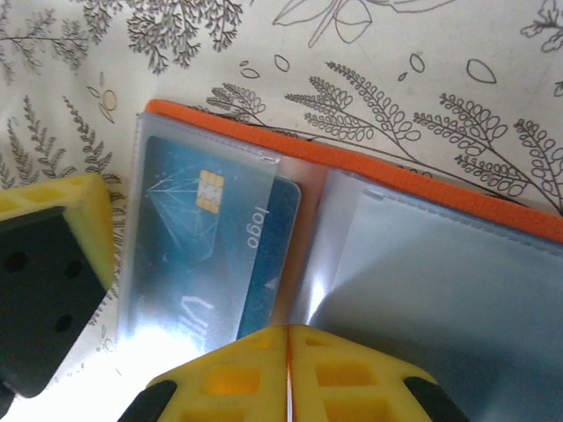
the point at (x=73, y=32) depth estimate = 12.9 cm
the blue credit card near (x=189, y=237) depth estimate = 11.4 cm
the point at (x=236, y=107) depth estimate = 10.1 cm
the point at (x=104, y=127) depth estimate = 13.0 cm
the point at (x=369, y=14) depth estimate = 8.0 cm
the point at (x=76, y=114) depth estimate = 13.6 cm
